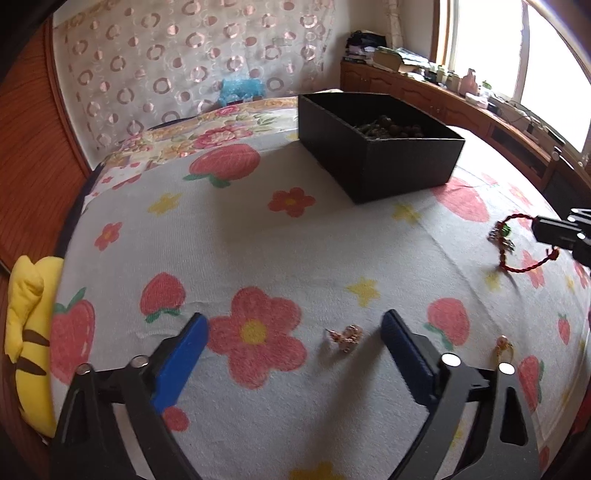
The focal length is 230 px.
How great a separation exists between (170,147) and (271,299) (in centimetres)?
105.4

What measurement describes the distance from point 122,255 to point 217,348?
117 millimetres

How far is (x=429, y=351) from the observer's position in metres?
0.073

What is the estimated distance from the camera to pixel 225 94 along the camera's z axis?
4.921 feet

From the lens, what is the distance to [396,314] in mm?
102

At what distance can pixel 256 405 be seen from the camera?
0.298ft

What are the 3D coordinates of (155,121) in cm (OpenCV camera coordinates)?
(-117.0, -108.9, 141.0)

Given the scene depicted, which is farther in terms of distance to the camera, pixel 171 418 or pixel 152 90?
pixel 152 90

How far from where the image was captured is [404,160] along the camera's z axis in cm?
14.9

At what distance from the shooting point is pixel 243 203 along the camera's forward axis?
0.176 metres

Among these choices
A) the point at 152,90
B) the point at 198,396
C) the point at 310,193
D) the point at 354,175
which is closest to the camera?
the point at 198,396

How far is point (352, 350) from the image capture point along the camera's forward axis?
10.7 cm

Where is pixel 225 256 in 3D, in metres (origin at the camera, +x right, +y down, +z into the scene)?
(-0.046, 0.004, 0.145)

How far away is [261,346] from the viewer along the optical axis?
0.361 ft

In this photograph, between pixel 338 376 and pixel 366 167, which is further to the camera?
pixel 366 167

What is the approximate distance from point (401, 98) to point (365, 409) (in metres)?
1.829

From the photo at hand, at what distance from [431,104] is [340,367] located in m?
1.638
